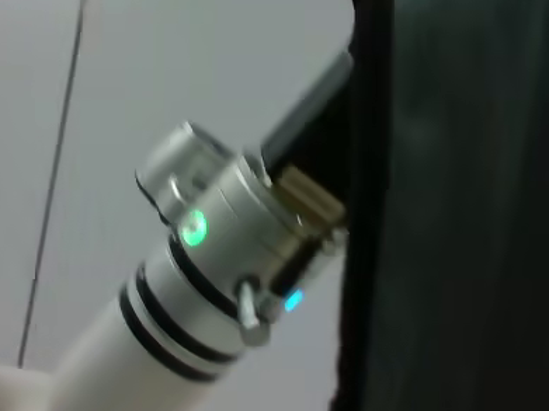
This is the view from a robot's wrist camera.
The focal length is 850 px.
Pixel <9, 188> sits 0.777 m from the camera.
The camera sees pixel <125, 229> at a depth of 0.803 m.
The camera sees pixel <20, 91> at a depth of 0.793 m.
